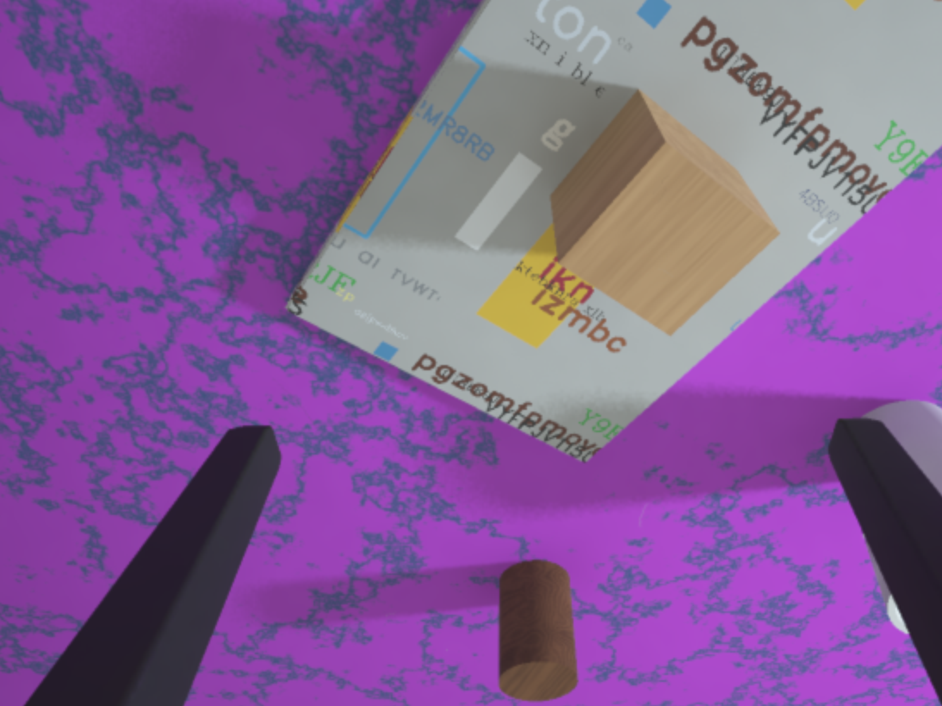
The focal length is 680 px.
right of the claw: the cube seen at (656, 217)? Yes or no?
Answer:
Yes
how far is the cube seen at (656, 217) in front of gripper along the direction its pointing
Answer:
Around 89 millimetres to go.
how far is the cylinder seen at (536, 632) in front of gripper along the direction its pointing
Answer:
Roughly 109 millimetres.
